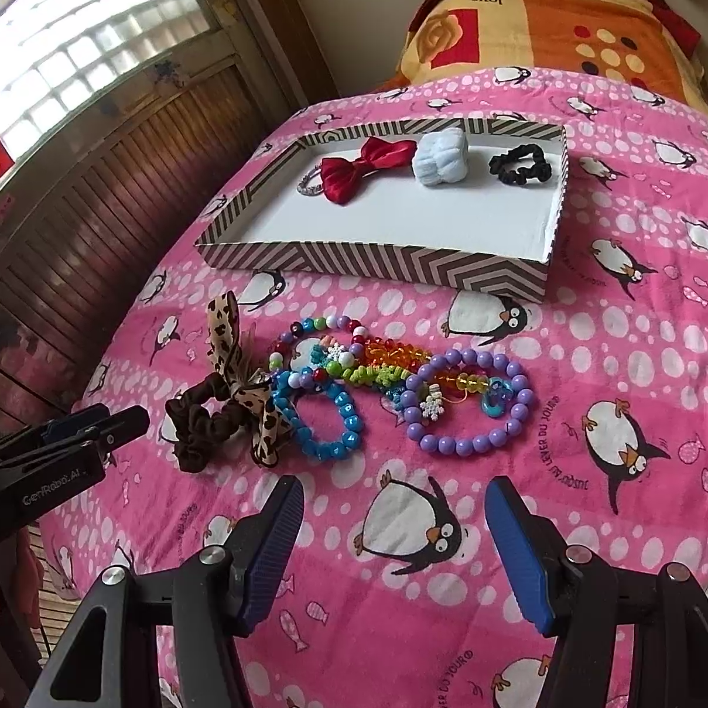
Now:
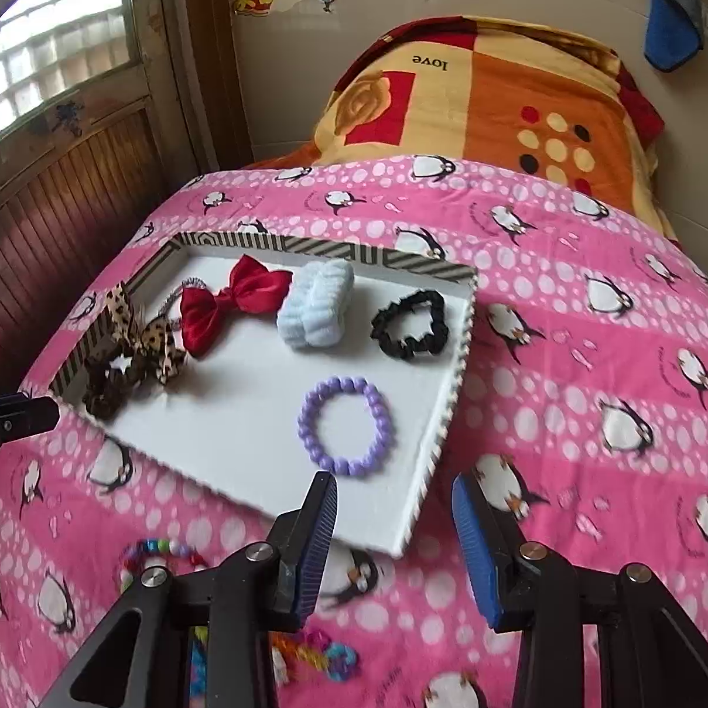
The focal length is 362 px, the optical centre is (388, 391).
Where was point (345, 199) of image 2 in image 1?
[444, 102]
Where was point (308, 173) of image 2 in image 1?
[406, 91]
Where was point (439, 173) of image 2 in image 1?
[518, 77]
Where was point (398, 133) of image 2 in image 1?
[475, 54]
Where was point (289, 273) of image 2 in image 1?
[413, 141]
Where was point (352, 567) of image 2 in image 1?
[503, 310]
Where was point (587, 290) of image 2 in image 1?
[656, 149]
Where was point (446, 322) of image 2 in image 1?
[547, 162]
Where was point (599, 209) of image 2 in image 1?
[656, 98]
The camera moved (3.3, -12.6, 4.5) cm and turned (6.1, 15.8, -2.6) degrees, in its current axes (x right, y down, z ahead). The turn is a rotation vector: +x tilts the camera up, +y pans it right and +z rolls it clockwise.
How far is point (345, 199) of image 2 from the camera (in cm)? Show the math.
In image 1: (444, 102)
Lens distortion: too large to triangulate
Depth ≈ 37.6 cm
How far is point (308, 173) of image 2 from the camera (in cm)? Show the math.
In image 1: (406, 91)
Lens distortion: too large to triangulate
Depth ≈ 41.3 cm
